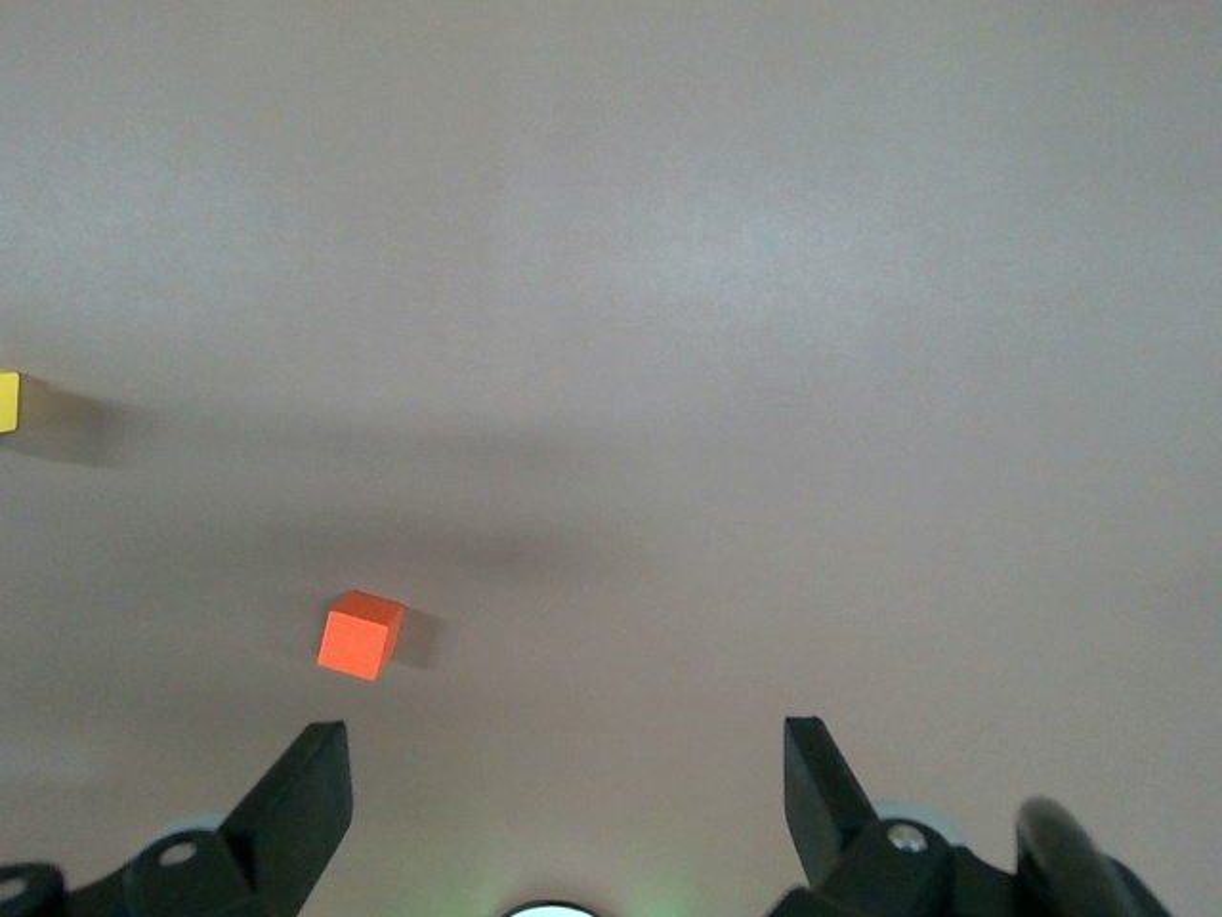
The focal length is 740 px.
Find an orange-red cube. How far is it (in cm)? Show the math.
Location: (363, 625)
Edge pixels: (348, 674), (372, 597)
Span in the image = √((372 − 348)² + (674 − 597)²) = 81 px
Real span ≈ 6.4 cm
Depth = focal length × real span / span in the image = 740 × 6.4 / 81 = 58.5 cm
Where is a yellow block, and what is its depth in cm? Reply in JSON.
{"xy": [10, 381], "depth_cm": 60.0}
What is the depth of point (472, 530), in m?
0.627
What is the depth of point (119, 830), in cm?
68.1
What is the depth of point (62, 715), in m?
0.662
